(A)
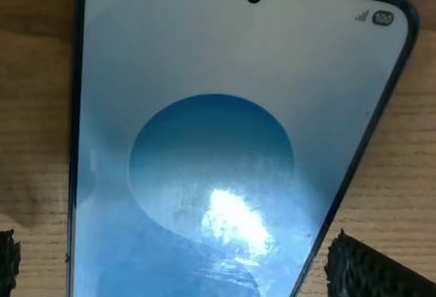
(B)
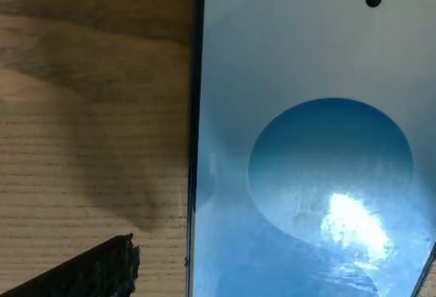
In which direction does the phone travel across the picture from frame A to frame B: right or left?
right

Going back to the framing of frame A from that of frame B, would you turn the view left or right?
right

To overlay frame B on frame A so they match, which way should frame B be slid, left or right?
left

